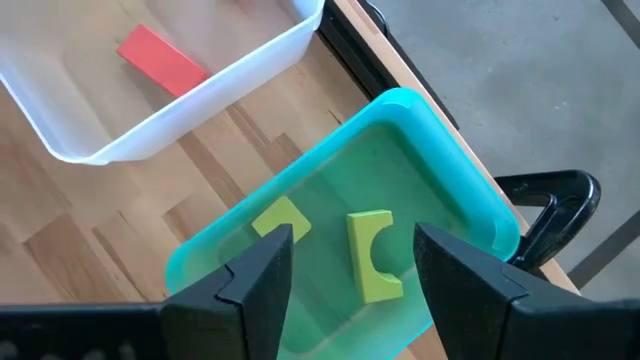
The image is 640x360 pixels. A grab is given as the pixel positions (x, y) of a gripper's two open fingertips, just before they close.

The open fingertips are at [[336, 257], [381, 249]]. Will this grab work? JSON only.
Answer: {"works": true}

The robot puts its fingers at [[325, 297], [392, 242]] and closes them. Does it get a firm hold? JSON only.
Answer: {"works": true}

